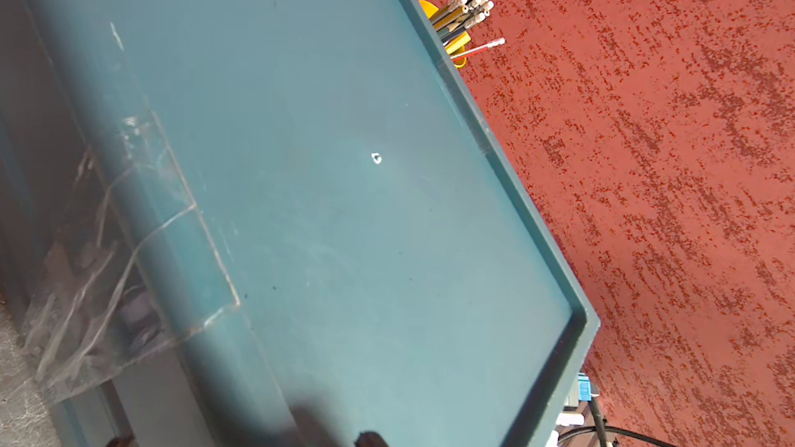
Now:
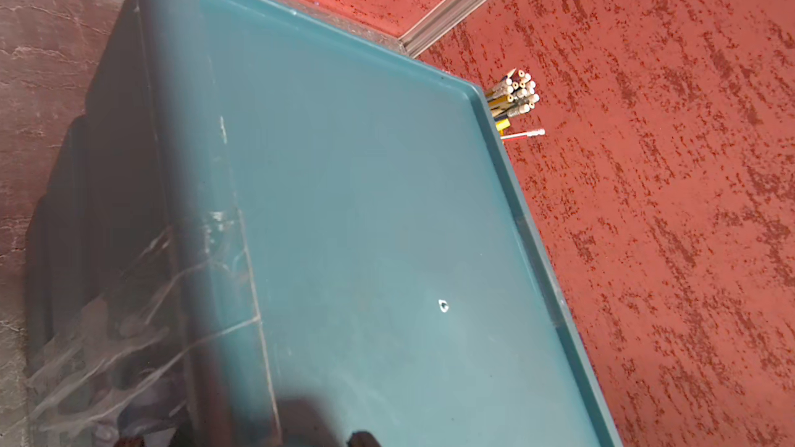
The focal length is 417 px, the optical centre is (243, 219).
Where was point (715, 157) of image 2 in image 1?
[670, 41]
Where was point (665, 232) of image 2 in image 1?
[629, 123]
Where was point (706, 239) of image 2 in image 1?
[667, 123]
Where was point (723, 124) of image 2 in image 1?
[675, 6]
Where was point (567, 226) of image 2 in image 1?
[537, 134]
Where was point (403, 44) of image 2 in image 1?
out of view
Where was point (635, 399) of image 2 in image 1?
[613, 287]
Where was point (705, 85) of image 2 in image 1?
out of view
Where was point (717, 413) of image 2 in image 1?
[687, 287]
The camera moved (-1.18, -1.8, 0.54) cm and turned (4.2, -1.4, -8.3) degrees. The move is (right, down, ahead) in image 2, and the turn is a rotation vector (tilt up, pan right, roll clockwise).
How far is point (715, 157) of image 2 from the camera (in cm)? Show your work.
In image 1: (670, 41)
Lens distortion: small, but non-square pixels can throw off triangulation
Estimated depth ≈ 48.9 cm
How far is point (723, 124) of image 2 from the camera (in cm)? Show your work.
In image 1: (675, 6)
Lens distortion: small, but non-square pixels can throw off triangulation
Estimated depth ≈ 48.4 cm
